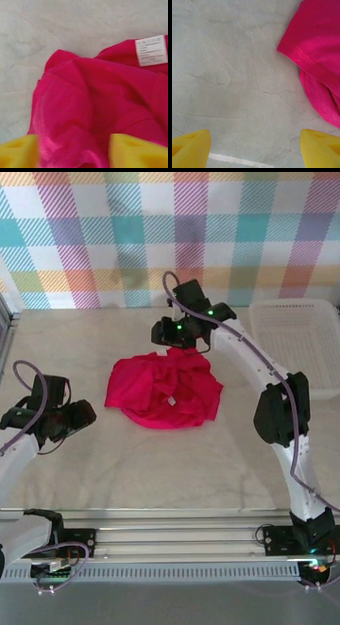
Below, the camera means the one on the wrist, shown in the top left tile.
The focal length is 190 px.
Question: Horizontal alignment with the red t-shirt at (122, 115) requires moving which way, left or right?
(A) right (B) left
Answer: (A) right

Question: Does the small white tag at (151, 50) appear on the left or right relative to the tool tip?
(A) left (B) right
Answer: (B) right

Question: How much approach distance remains between the fingertips and the red t-shirt at (122, 115)?
(A) 1.0 in (B) 3.1 in (C) 1.8 in (D) 0.6 in
Answer: (B) 3.1 in

Question: How far away along the pointing direction is the small white tag at (151, 50) from the gripper fingertips?
(A) 7.2 in (B) 5.1 in
Answer: (B) 5.1 in

